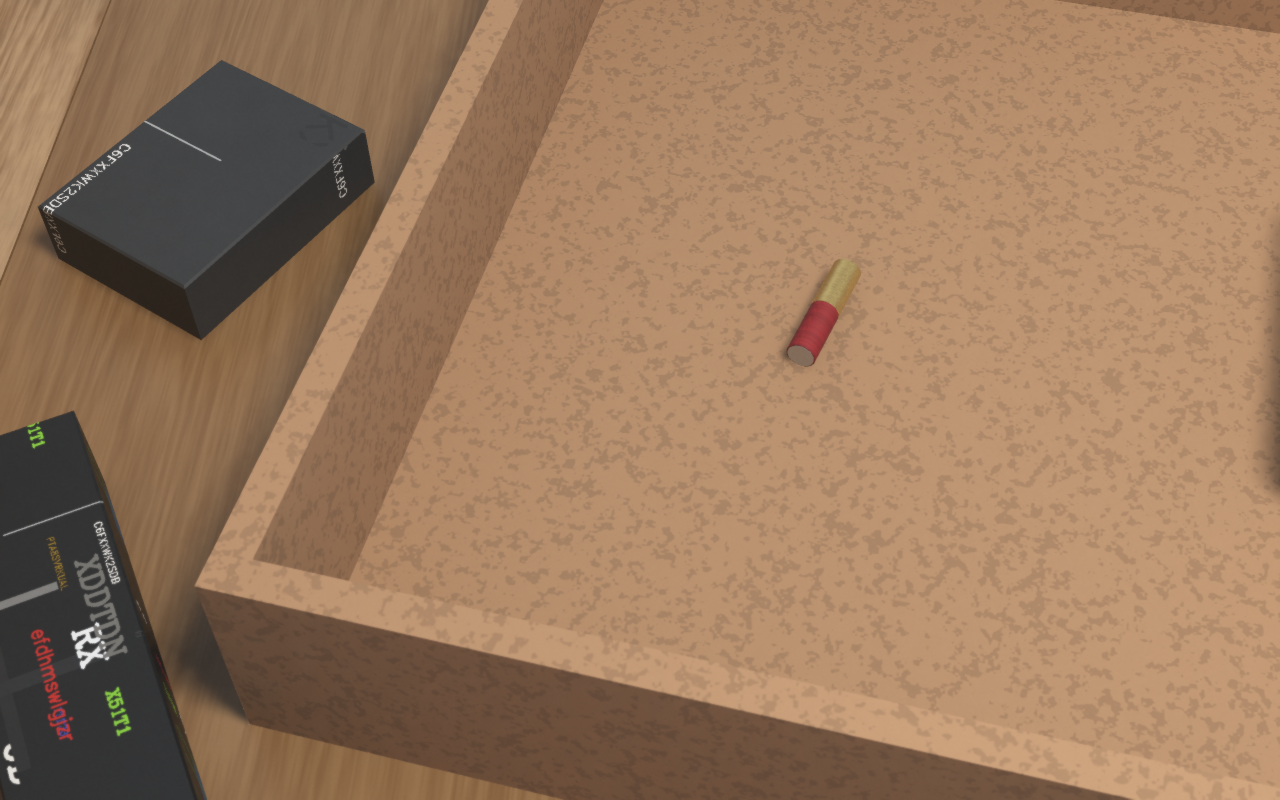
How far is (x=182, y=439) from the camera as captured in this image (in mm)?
583

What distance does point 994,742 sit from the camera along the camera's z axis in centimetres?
42.5

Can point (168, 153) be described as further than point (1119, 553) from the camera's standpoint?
Yes

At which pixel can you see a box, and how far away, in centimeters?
[209,197], 61.5 centimeters

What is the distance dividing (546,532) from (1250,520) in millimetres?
222

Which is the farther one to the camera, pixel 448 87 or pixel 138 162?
pixel 138 162

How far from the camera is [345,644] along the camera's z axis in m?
0.460

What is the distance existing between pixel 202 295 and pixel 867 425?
231mm

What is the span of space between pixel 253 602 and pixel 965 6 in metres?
0.407

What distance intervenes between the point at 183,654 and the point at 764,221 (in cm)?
25.6

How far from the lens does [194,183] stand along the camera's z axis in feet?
2.032

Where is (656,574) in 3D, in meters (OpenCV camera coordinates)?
(0.005, 0.054, 0.542)

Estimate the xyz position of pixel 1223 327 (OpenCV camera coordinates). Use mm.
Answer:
(201, -25, 601)

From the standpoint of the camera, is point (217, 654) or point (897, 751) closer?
point (897, 751)

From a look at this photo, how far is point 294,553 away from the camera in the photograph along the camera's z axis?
0.492m

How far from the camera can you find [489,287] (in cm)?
61.9

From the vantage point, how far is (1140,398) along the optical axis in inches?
22.93

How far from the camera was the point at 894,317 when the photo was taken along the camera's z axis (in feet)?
1.992
